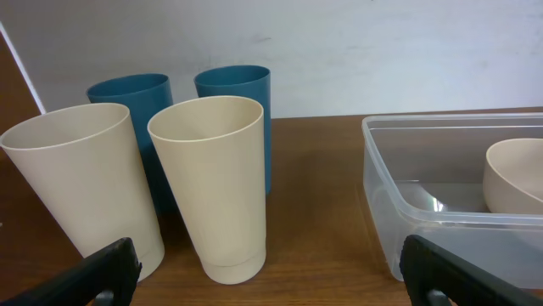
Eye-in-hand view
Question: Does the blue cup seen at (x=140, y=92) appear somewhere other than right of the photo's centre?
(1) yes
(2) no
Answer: (1)

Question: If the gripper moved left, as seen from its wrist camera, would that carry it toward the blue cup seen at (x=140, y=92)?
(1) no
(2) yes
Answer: (2)

